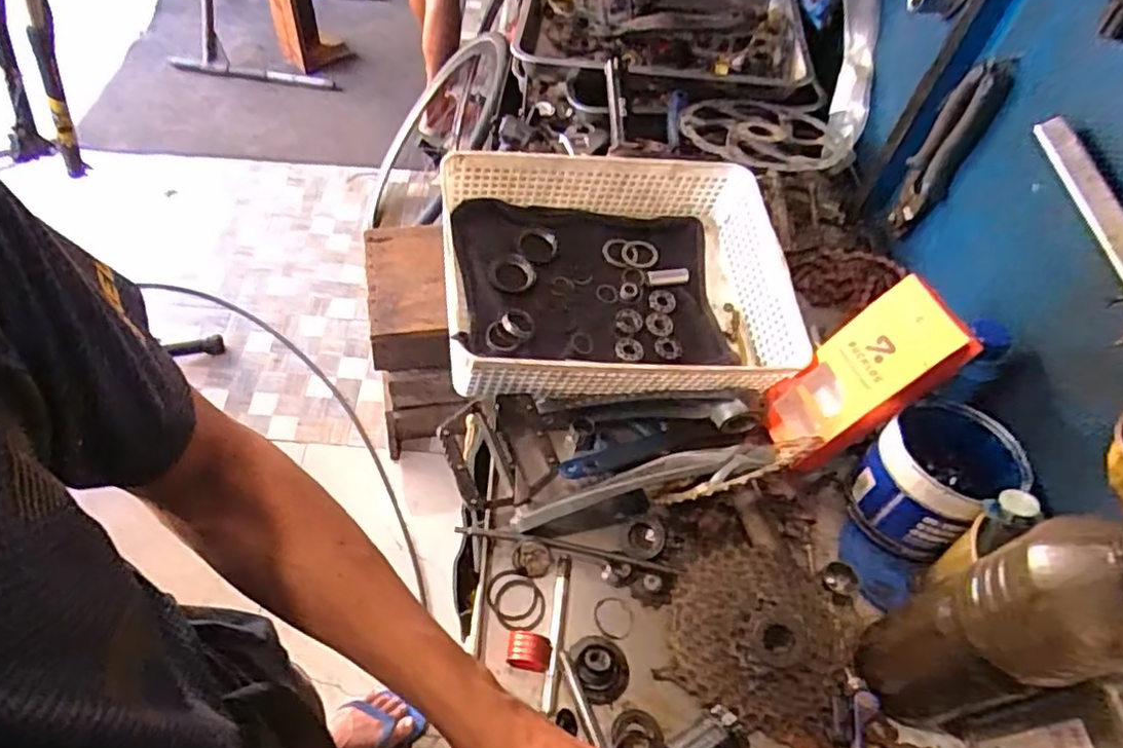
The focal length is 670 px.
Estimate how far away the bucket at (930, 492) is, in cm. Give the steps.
Edge pixels: (861, 532), (1008, 429)
True span ~ 15.0 cm
Span in pixels = sqrt((1008 - 861)**2 + (532 - 429)**2) = 179 px
Depth = focal length * true span / span in pixels = 670 * 15.0 / 179 = 56.1 cm
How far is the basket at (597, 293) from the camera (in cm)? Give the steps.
Edge pixels: (444, 274), (791, 276)
True span ~ 34.7 cm
Span in pixels = sqrt((791 - 444)**2 + (276 - 274)**2) = 347 px
Depth = focal length * true span / span in pixels = 670 * 34.7 / 347 = 67.0 cm
